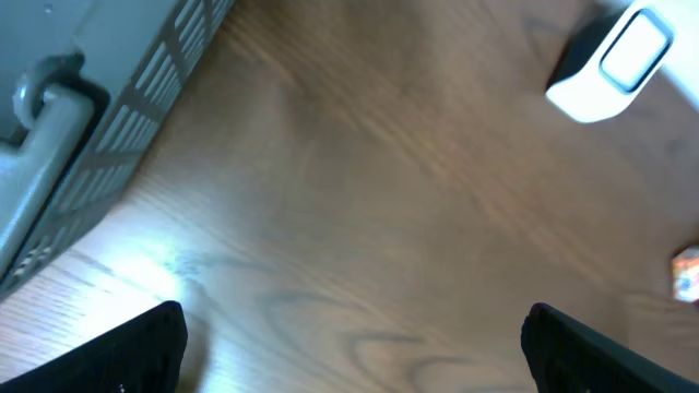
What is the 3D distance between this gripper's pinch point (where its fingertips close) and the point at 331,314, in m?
0.338

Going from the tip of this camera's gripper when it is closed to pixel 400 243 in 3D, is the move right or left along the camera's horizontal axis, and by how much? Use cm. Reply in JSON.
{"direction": "right", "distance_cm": 5.9}

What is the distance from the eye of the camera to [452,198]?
0.452 m

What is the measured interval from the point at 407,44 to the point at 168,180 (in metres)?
0.306

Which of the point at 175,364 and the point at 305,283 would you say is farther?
the point at 305,283

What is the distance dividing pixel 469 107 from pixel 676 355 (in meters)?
0.590

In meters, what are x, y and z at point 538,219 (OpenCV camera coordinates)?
(0.263, 0.032, 0.498)

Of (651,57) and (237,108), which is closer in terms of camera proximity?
(237,108)

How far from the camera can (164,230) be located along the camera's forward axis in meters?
0.355

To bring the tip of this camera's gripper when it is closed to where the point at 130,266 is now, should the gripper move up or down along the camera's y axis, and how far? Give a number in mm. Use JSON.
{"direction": "down", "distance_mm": 35}

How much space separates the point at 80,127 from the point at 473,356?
0.513 m

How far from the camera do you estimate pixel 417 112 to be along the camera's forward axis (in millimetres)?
430

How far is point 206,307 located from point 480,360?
1.196 feet

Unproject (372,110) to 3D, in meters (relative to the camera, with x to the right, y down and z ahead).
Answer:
(0.024, -0.100, 0.412)

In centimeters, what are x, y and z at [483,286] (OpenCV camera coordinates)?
(17.6, 12.1, 47.7)

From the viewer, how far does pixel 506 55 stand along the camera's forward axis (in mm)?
463

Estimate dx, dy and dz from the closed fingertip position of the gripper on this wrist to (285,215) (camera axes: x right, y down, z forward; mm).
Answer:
(-73, -13, 295)

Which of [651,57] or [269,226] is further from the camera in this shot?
[651,57]

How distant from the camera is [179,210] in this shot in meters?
0.358

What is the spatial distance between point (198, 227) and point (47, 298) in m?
0.147

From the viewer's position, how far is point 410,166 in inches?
16.99

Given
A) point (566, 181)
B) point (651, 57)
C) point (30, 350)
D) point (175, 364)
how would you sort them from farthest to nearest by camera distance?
point (566, 181), point (651, 57), point (30, 350), point (175, 364)

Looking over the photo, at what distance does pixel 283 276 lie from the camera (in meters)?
0.395

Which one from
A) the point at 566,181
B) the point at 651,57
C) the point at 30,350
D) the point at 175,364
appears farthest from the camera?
the point at 566,181

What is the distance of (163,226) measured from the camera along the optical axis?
1.162 feet

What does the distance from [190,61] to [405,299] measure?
34.6cm

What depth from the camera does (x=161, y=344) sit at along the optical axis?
88 millimetres
